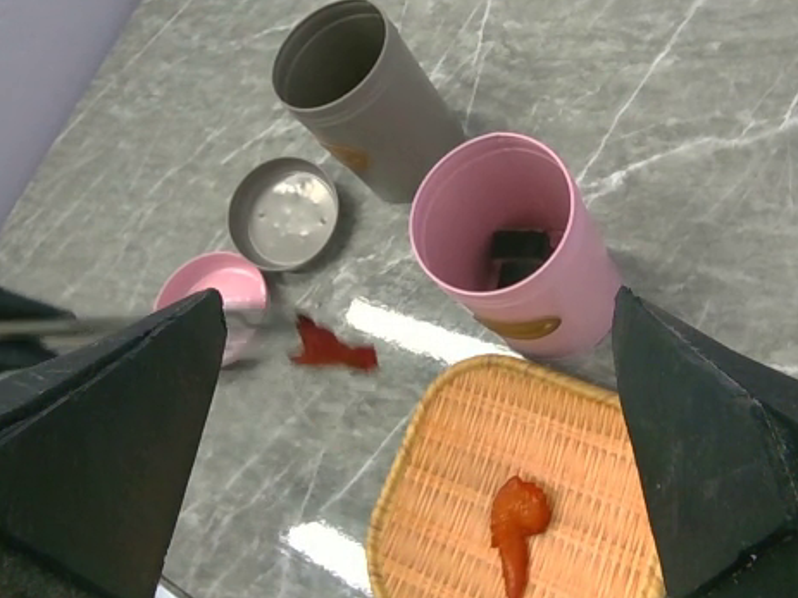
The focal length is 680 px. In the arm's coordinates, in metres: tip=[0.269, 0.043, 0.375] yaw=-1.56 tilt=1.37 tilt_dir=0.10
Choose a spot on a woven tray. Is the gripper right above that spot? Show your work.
Woven tray: pixel (500, 416)
Going straight down, the gripper lands at: (648, 484)
Error right in the image: about -0.096 m
Error up in the image: about 0.050 m
Image right, in the arm's axes = (cos(yaw), sin(yaw)) = (cos(-1.56), sin(-1.56)) = (0.011, -1.000)
Image up, in the arm's axes = (-sin(yaw), cos(yaw)) = (1.000, 0.011)
Move = error right * image right + error up * image up = -0.096 * (0.011, -1.000) + 0.050 * (1.000, 0.011) = (0.049, 0.097) m
Target = tip + move = (0.269, 0.043) + (0.049, 0.097) = (0.318, 0.140) m
Length of the move = sqrt(0.049^2 + 0.097^2) = 0.109 m
Lined up (within 0.02 m)? 0.109 >= 0.02, so no
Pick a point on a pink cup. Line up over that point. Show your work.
Pink cup: pixel (500, 181)
Going straight down, the gripper lands at: (648, 484)
Error right in the image: about -0.060 m
Error up in the image: about 0.189 m
Image right, in the arm's axes = (cos(yaw), sin(yaw)) = (cos(-1.56), sin(-1.56)) = (0.011, -1.000)
Image up, in the arm's axes = (-sin(yaw), cos(yaw)) = (1.000, 0.011)
Move = error right * image right + error up * image up = -0.060 * (0.011, -1.000) + 0.189 * (1.000, 0.011) = (0.188, 0.062) m
Target = tip + move = (0.269, 0.043) + (0.188, 0.062) = (0.457, 0.105) m
Length of the move = sqrt(0.188^2 + 0.062^2) = 0.198 m
Lined up before the move (within 0.02 m)? 0.198 >= 0.02, so no
